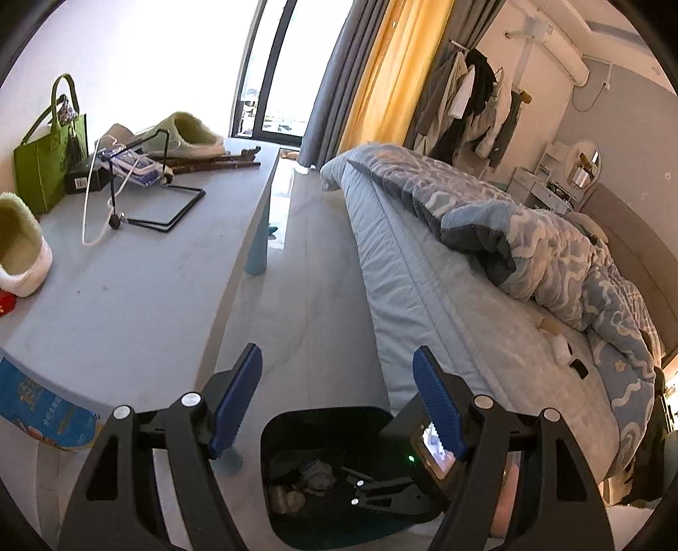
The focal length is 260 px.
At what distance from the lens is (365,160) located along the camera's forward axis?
814 millimetres

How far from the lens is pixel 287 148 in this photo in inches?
76.96

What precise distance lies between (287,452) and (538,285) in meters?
0.660

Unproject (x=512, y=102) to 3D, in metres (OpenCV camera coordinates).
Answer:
(1.396, -1.424, 1.345)

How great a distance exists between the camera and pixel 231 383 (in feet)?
0.277

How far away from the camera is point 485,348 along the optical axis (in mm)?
323

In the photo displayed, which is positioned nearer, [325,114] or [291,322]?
[291,322]

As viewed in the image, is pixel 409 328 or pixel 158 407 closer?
pixel 158 407

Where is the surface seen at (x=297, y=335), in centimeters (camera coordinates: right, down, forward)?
(-12.0, 16.4, 77.7)

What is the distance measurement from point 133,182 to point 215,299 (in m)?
0.292

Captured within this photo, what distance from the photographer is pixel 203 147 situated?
402 millimetres

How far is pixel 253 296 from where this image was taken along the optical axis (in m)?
0.837

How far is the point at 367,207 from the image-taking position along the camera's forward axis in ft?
2.746

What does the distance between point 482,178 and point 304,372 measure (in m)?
2.221

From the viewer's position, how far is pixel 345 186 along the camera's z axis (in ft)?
3.559

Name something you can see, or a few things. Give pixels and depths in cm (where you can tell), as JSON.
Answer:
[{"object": "grey table", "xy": [127, 297], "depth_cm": 20.3}, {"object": "green bag", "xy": [46, 170]}, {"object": "bin", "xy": [322, 417], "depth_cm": 37.0}, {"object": "bed", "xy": [465, 318], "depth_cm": 37.1}]

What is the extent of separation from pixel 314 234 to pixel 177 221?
2.969 ft

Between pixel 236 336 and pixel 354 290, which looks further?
pixel 354 290
